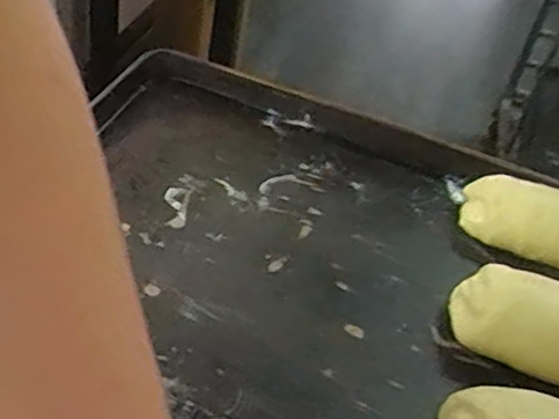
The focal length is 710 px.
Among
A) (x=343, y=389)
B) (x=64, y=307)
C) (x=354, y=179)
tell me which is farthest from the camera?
(x=354, y=179)

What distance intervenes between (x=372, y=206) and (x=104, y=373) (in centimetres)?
43.5

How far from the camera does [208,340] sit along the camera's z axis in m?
0.49

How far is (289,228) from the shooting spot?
602 millimetres

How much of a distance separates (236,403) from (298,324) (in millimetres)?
88

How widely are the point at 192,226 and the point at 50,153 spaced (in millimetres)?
352

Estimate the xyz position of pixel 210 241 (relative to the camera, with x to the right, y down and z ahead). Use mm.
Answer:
(-56, 25, 569)

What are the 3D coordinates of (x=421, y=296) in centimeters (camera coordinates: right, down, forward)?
(10.9, 6.7, 56.5)

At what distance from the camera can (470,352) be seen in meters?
0.53

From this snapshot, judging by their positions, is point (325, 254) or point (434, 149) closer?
point (325, 254)

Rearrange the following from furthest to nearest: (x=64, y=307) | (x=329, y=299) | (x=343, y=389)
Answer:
1. (x=329, y=299)
2. (x=343, y=389)
3. (x=64, y=307)

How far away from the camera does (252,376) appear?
0.48 m

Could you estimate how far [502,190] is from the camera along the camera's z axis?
635 mm

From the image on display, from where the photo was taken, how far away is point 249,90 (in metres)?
0.72

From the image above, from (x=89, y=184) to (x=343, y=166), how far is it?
45.4 cm

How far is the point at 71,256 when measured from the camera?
0.23 meters

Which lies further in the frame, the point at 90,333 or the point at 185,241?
the point at 185,241

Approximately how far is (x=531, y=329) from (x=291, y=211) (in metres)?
0.21

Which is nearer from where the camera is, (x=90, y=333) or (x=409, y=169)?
(x=90, y=333)

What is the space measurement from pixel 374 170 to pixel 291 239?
0.424 ft

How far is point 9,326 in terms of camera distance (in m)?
0.22

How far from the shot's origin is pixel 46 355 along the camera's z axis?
0.719 feet

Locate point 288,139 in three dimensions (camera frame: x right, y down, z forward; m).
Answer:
(0.009, -0.068, 0.689)
